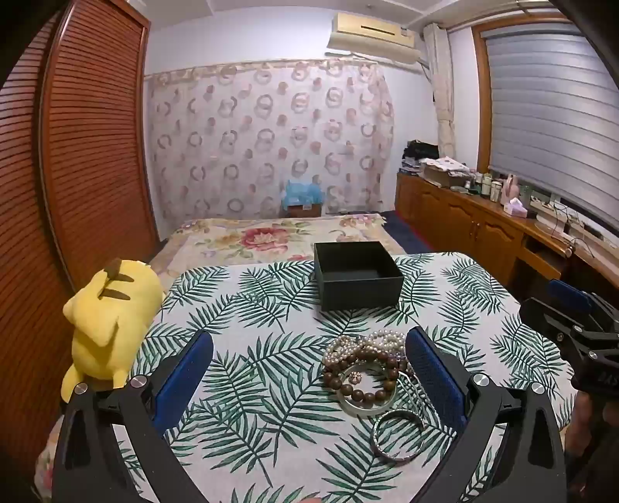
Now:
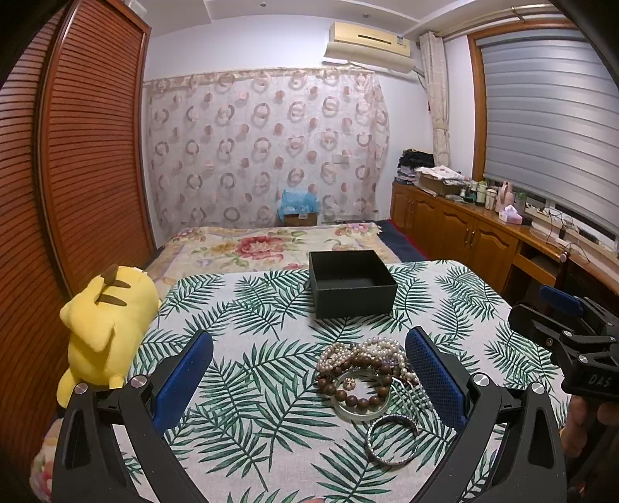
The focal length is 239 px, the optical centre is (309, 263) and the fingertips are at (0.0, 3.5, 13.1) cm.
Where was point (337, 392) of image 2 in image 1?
[343, 386]
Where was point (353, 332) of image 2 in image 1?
[358, 324]
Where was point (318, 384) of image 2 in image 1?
[324, 378]
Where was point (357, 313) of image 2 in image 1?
[363, 305]
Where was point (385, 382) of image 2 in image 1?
[391, 376]
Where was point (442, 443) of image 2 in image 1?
[447, 439]
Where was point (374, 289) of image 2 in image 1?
[380, 281]
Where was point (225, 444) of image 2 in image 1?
[229, 439]
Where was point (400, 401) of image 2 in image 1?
[406, 395]
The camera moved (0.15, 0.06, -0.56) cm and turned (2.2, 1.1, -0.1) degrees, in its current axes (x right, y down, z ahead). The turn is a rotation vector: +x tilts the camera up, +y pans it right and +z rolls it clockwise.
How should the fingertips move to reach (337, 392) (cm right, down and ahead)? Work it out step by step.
Same point in image 1: (343, 386)
Lens distortion: too large to triangulate
Depth ≈ 22.9 cm
Right of the camera ≈ 3.1 cm
Down from the camera ≈ 13.9 cm
Offset = (right, down, depth) − fingertips = (3.1, 13.9, 22.9) − (0.0, 3.5, 13.1) = (3.1, 10.4, 9.8) cm
Between the fingers? no
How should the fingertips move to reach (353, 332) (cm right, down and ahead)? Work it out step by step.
Same point in image 1: (358, 324)
Lens distortion: small
Without the rotation = (358, 324) rotated by (-2.2, -1.1, 0.1) degrees = (354, 334)
Parallax in y = 334 − 332 = 2 px, too small to triangulate
Depth ≈ 33.9 cm
Right of the camera ≈ 6.5 cm
Down from the camera ≈ 10.2 cm
Offset = (right, down, depth) − fingertips = (6.5, 10.2, 33.9) − (0.0, 3.5, 13.1) = (6.5, 6.7, 20.8) cm
Between the fingers? no
